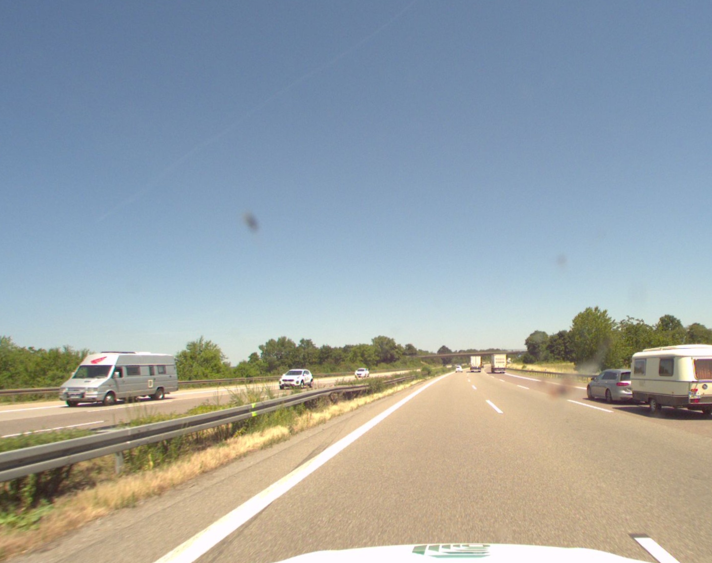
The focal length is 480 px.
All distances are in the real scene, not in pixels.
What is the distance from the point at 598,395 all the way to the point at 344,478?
17040 millimetres

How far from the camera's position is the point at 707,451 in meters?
7.13

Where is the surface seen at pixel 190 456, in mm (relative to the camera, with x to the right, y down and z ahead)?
(-2833, 3038, 8693)

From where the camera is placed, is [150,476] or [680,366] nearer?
[150,476]

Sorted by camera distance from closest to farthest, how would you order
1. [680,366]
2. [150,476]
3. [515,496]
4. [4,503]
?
[515,496]
[4,503]
[150,476]
[680,366]

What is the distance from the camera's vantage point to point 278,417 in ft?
42.4

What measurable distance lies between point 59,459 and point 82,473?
1.75ft

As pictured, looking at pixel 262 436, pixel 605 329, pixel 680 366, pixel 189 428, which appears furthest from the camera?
pixel 605 329

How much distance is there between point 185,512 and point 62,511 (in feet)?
4.04

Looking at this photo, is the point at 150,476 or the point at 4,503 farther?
the point at 150,476

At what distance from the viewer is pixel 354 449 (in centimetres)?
897

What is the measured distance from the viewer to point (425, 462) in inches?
287

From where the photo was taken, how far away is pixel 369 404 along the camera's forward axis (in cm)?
2064

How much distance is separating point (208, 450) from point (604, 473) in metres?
7.36

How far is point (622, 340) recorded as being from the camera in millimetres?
51577

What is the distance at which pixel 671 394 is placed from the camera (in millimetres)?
12248

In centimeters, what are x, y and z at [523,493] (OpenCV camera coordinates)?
(198, 246, 515)

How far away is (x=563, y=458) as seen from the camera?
7171 millimetres

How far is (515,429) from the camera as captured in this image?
10.7m

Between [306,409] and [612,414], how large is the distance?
10.1m

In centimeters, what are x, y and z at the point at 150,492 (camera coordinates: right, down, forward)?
(-258, 269, 640)

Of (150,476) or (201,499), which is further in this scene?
(150,476)

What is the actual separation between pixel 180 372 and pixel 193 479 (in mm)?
25322
